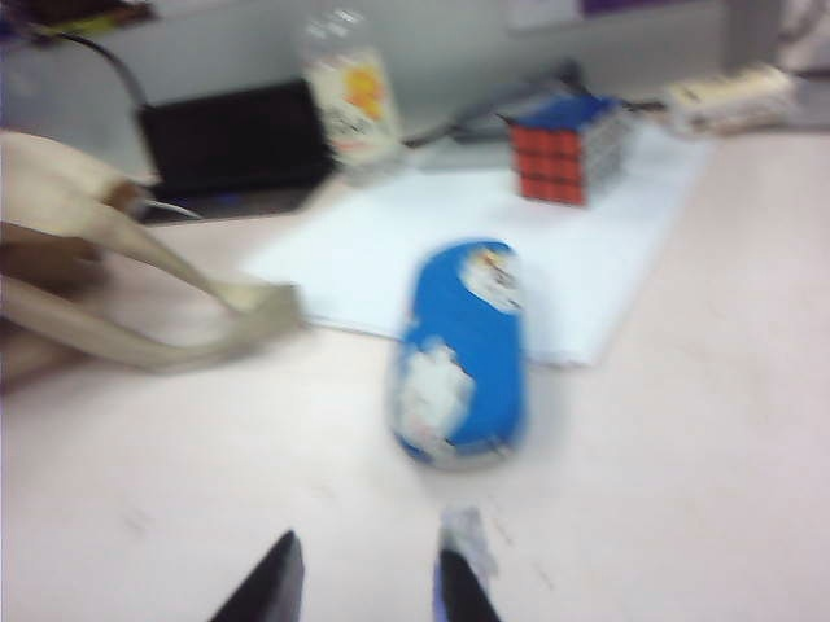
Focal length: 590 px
Q: Measured side to side, is the case larger than 10 centimetres?
A: Nope
Q: Find the depth of the case. Write numbers in words.
A: Twenty-seven centimetres
